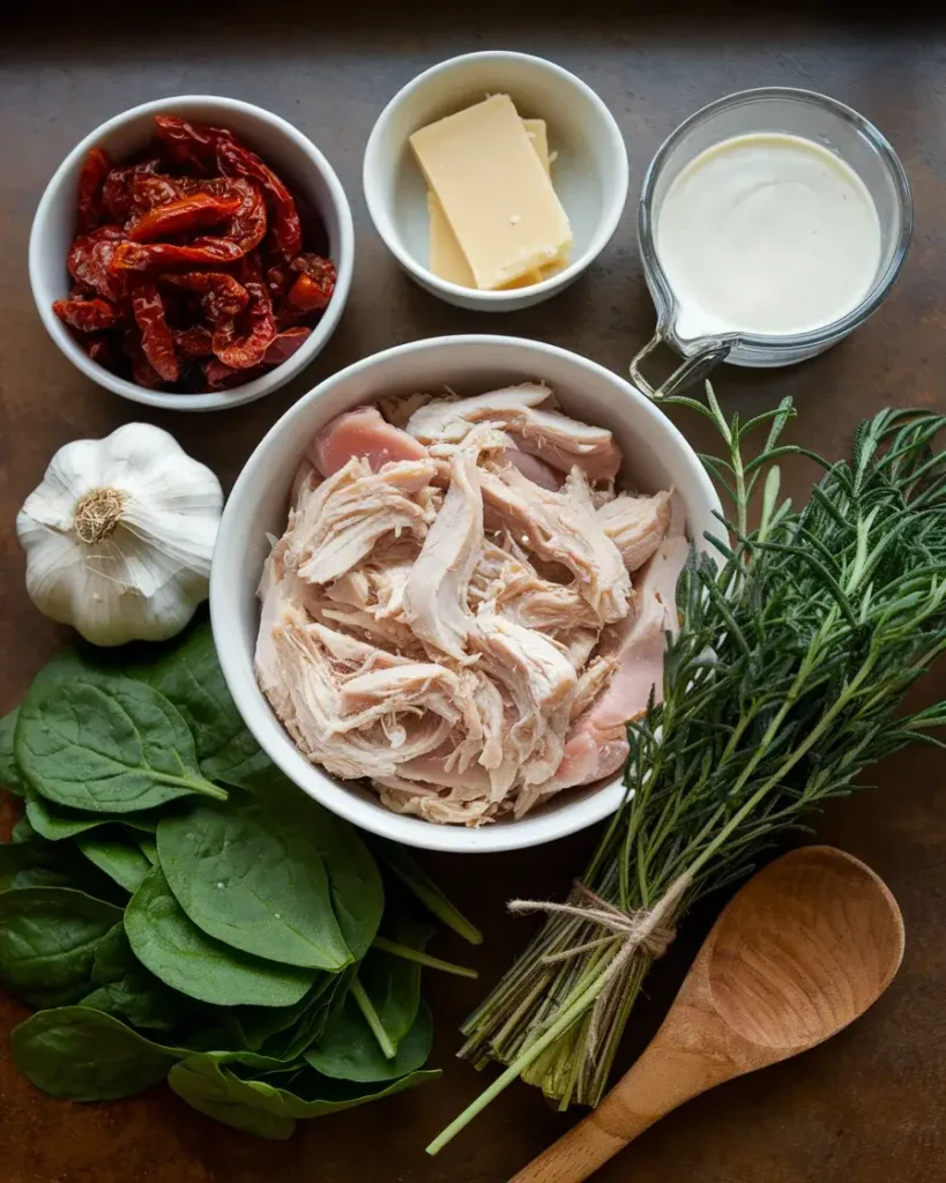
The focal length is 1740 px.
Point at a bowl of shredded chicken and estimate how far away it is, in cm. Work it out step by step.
Location: (467, 597)
Edges: (367, 796), (588, 363)
Size in pixels = sqrt((588 - 367)^2 + (796 - 363)^2) = 486 px
Physical size: about 13.8 cm
Distance from the camera = focal length * physical size / size in pixels = 1740 * 13.8 / 486 = 49.4 cm
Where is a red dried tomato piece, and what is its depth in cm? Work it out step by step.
Location: (177, 255)
Edges: (112, 259), (243, 251)
Size in pixels = sqrt((243 - 112)^2 + (259 - 251)^2) = 131 px
Physical size: about 3.9 cm
Distance from the camera = focal length * physical size / size in pixels = 1740 * 3.9 / 131 = 51.8 cm
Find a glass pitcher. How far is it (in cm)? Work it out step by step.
Location: (791, 121)
Edges: (658, 396), (843, 105)
Size in pixels = sqrt((843 - 658)^2 + (396 - 105)^2) = 345 px
Physical size: about 10.8 cm
Distance from the camera = focal length * physical size / size in pixels = 1740 * 10.8 / 345 = 54.5 cm
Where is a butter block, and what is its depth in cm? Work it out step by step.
Location: (493, 192)
Edges: (457, 111), (527, 275)
Size in pixels = sqrt((527 - 457)^2 + (275 - 111)^2) = 178 px
Physical size: about 5.5 cm
Distance from the camera = focal length * physical size / size in pixels = 1740 * 5.5 / 178 = 53.8 cm
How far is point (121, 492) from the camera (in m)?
0.528
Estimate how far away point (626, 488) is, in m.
0.529
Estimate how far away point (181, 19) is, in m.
0.578
